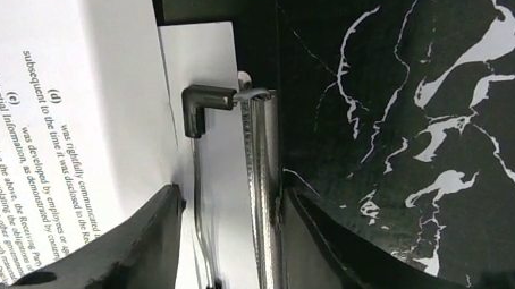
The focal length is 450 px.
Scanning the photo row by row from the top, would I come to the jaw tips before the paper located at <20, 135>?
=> No.
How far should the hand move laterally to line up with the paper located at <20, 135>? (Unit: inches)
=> Left by 2.6 inches.
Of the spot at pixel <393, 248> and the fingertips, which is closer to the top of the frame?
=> The fingertips.
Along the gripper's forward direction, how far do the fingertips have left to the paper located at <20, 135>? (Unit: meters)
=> Approx. 0.012 meters.
